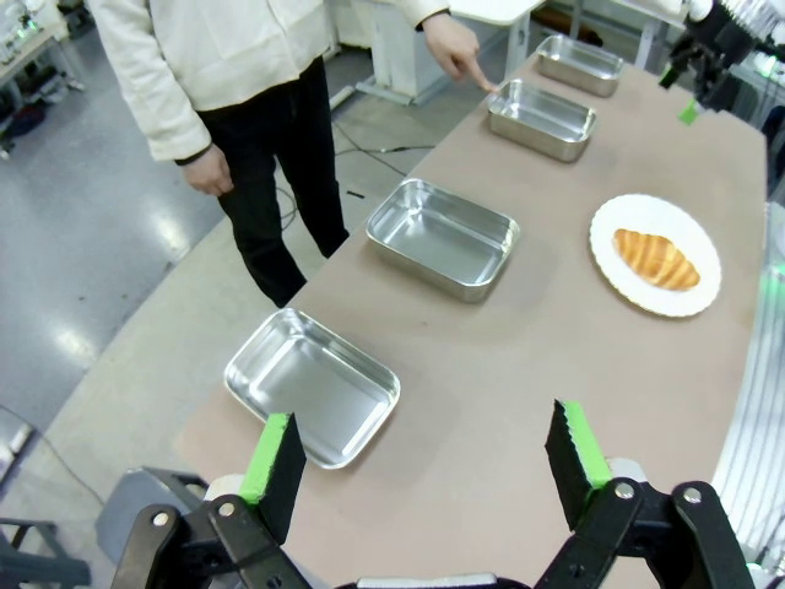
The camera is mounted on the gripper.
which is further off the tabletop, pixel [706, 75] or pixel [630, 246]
Of pixel [706, 75] and pixel [630, 246], pixel [706, 75] is higher.
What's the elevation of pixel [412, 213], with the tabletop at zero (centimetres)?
Pixel [412, 213] is 2.1 cm above the tabletop.
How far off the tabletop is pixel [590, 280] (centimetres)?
Relative to the tabletop, the height of pixel [590, 280] is 0.0 cm.
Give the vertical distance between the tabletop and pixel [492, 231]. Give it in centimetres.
Relative to the tabletop, the height of pixel [492, 231] is 2.4 cm.
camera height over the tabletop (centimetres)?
The camera is 50.2 cm above the tabletop.
